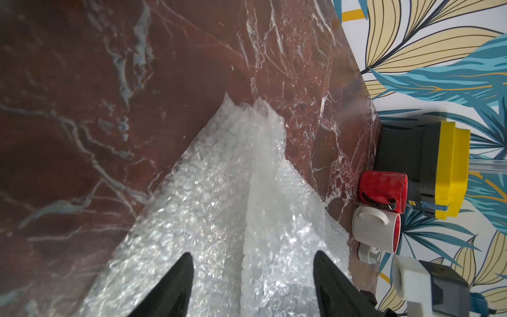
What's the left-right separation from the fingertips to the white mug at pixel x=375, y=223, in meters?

0.271 meters to the right to line up with the white mug at pixel x=375, y=223.

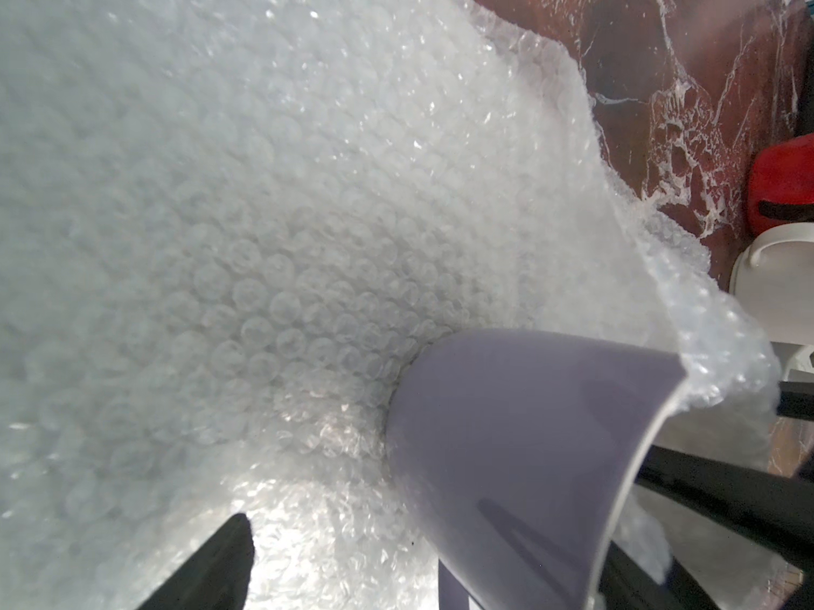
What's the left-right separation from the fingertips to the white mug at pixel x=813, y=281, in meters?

0.313 meters to the right to line up with the white mug at pixel x=813, y=281.

